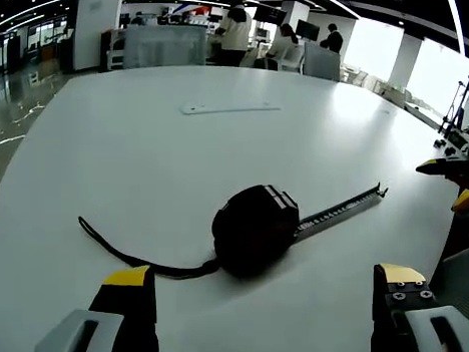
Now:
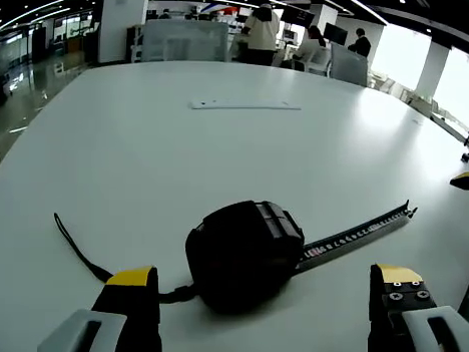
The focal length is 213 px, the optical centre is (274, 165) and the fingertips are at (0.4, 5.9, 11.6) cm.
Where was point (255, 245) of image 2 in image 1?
[269, 215]
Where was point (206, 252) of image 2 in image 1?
[233, 225]
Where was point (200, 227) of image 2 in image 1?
[225, 207]
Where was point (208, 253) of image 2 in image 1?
[234, 225]
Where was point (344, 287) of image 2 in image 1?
[330, 254]
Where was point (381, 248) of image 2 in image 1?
[359, 222]
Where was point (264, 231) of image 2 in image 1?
[273, 204]
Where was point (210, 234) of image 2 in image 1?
[233, 212]
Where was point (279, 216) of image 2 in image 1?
[281, 194]
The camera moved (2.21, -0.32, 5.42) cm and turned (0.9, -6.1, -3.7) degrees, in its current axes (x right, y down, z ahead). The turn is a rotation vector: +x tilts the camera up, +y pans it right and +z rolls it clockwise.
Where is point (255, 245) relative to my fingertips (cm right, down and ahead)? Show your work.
In image 1: (269, 215)
Lens distortion: small
Without the rotation = (269, 215) rotated by (-0.9, 6.1, 3.7) degrees = (288, 219)
Disparity in x = 288 - 255 = 33 px
Pixels from centre = 288 - 274 = 14 px
Depth = (focal length * move right - pixels from centre * move ahead) / disparity = (213 * 2.21 - 14 * 5.42) / 33 = (470.73 - 75.88) / 33 = 394.85 / 33 = 12.0 cm
Right of the camera: about -1.1 cm
Down from the camera: about 4.8 cm
Offset = (right, down, depth) - fingertips = (-1.1, 4.8, 12.0) - (0.4, 5.9, 11.6) = (-1.5, -1.1, 0.4) cm
Is that point where the fingertips would close? maybe
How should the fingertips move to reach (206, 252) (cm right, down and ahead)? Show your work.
In image 1: (233, 225)
Lens distortion: too large to triangulate
Estimated depth: about 12.1 cm
Right of the camera: about -4.2 cm
Down from the camera: about 5.4 cm
Offset = (right, down, depth) - fingertips = (-4.2, 5.4, 12.1) - (0.4, 5.9, 11.6) = (-4.6, -0.5, 0.5) cm
Is that point where the fingertips would close? maybe
